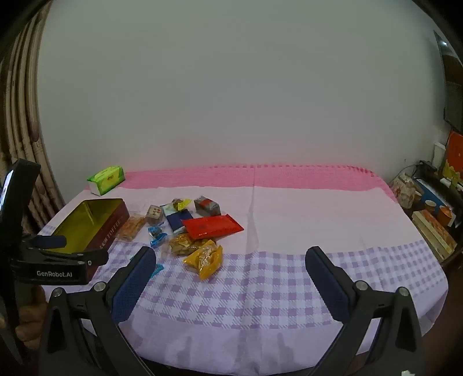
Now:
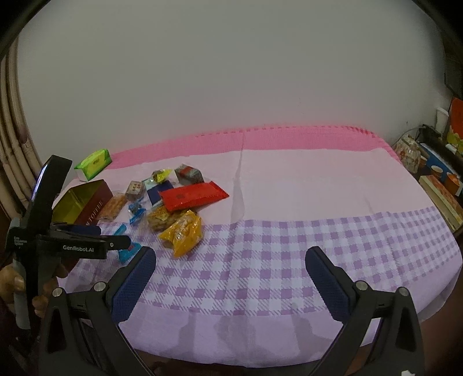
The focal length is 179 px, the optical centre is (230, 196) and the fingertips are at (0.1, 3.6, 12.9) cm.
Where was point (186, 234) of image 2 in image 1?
[211, 261]
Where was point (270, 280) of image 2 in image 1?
[279, 301]
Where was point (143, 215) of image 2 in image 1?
[165, 240]
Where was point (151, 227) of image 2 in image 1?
[173, 252]
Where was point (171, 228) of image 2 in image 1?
[195, 255]
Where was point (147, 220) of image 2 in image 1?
[169, 245]
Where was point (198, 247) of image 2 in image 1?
[217, 272]
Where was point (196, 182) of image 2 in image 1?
[215, 214]
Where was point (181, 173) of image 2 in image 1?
[201, 205]
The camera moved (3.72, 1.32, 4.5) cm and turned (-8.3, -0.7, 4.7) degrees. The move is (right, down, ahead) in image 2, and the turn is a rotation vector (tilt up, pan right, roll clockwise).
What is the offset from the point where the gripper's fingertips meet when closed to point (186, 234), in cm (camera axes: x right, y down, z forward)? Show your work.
Same point in image 1: (211, 261)
Lens distortion: small
Without the rotation = (211, 261) rotated by (8.3, 0.7, -4.7) degrees = (218, 234)
Disparity in x = 218 - 186 = 32 px
Pixels from centre = 218 - 230 = -12 px
Depth = (focal length · move right - pixels from centre · move ahead) / disparity = (179 · 3.72 - (-12) · 4.5) / 32 = (665.88 - (-54)) / 32 = 719.88 / 32 = 22.5 cm
Right of the camera ≈ -5.8 cm
Down from the camera ≈ 4.9 cm
From the fingertips = (right, down, depth) - fingertips = (-5.8, 4.9, 22.5) - (0.1, 3.6, 12.9) = (-5.9, 1.3, 9.6) cm
Would closing now pinch that exact spot? no
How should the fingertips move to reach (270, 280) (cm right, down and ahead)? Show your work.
Same point in image 1: (279, 301)
Lens distortion: too large to triangulate
Depth by eye ≈ 18.7 cm
Right of the camera ≈ 4.6 cm
Down from the camera ≈ 9.8 cm
From the fingertips = (right, down, depth) - fingertips = (4.6, 9.8, 18.7) - (0.1, 3.6, 12.9) = (4.5, 6.2, 5.8) cm
Would closing now pinch that exact spot? no
